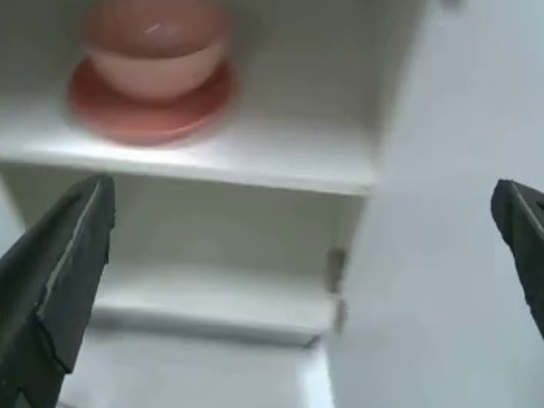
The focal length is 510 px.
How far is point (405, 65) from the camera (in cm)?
38.3
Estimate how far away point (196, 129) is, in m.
0.50
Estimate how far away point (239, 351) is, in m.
0.80
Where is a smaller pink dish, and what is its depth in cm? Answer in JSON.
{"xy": [132, 121], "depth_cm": 48.9}
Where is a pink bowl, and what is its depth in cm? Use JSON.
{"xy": [155, 28], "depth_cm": 55.2}
